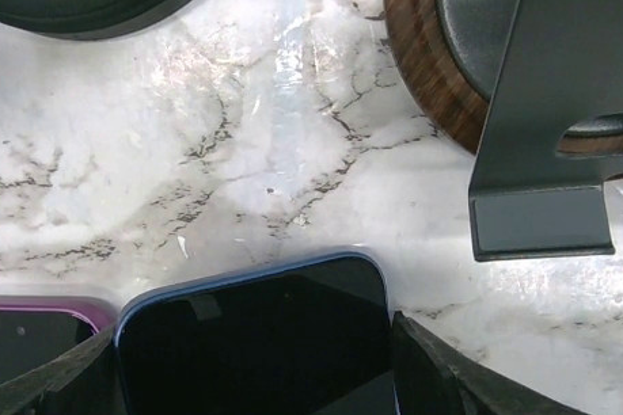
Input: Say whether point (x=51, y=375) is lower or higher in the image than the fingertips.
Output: Lower
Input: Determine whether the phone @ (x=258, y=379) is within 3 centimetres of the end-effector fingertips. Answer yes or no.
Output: Yes
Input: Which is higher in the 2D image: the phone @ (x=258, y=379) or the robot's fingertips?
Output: The robot's fingertips
